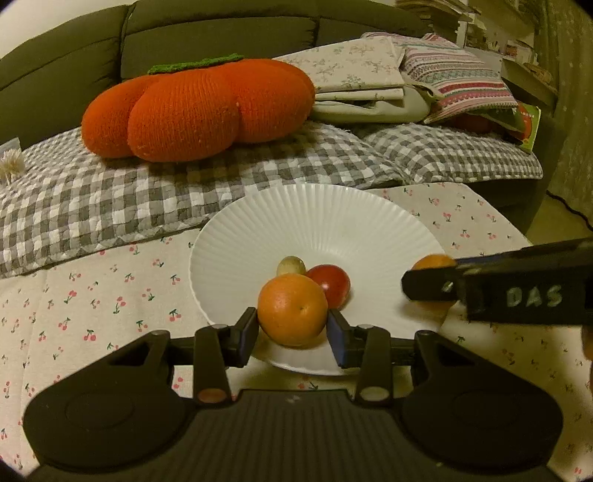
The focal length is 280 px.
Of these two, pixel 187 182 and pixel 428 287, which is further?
pixel 187 182

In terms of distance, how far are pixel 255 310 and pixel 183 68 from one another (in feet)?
1.090

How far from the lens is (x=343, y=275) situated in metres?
0.208

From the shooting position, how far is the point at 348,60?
0.491 m

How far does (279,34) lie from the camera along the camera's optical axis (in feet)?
2.036

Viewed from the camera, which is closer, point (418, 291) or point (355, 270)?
point (418, 291)

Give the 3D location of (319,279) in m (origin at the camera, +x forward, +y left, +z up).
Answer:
(0.204, -0.019, -0.022)

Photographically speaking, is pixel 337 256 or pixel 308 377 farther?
pixel 337 256

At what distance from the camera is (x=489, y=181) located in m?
0.460

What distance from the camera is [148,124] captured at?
23.7cm

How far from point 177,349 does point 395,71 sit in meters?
0.583

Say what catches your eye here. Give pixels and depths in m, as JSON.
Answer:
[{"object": "knitted orange pumpkin cushion", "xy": [196, 111], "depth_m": 0.250}, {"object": "cherry-print cloth", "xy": [92, 297], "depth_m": 0.216}, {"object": "small red fruit", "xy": [331, 283], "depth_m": 0.202}, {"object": "white ribbed plate", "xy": [314, 223], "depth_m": 0.281}, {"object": "grey checked blanket", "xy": [148, 193], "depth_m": 0.277}, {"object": "small tan fruit", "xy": [290, 265], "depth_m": 0.224}]

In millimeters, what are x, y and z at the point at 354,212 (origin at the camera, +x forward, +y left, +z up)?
(281, -63, 38)

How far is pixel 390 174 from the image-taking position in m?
0.336

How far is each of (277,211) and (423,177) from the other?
0.793 ft

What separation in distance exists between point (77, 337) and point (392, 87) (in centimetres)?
61.0

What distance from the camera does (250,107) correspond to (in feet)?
0.918

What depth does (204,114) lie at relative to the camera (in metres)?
0.254
